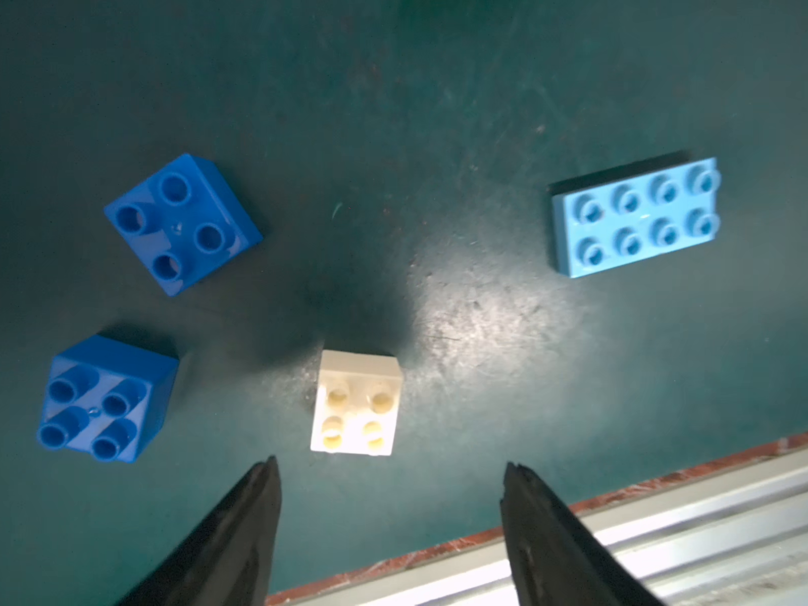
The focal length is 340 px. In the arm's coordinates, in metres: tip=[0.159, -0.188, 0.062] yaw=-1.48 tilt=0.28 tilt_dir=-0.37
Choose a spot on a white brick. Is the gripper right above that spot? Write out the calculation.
White brick: at (356, 405)
Where the gripper would land: (380, 418)
Gap right in the picture: about -0.010 m
Gap up in the picture: about 0.005 m
Picture right, in the arm's axes = (cos(yaw), sin(yaw)) = (cos(-1.48), sin(-1.48)) = (0.091, -0.996)
Picture up, in the arm's axes = (-sin(yaw), cos(yaw)) = (0.996, 0.091)
Move = gap right * picture right + gap up * picture up = -0.010 * (0.091, -0.996) + 0.005 * (0.996, 0.091) = (0.004, 0.010) m
New position = tip + move = (0.159, -0.188) + (0.004, 0.010) = (0.163, -0.178) m
Length of the move = sqrt(0.004^2 + 0.010^2) = 0.011 m
Lined up (within 0.02 m)? 0.011 < 0.02, so yes
